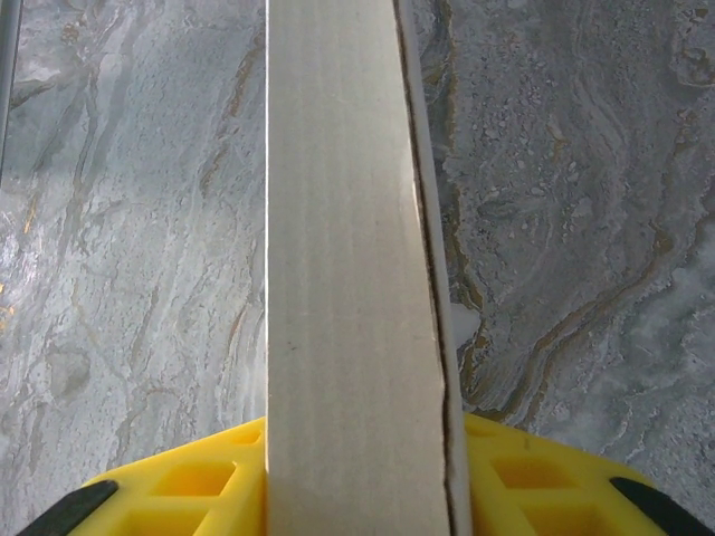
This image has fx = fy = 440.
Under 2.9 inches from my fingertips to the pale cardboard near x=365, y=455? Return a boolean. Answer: True
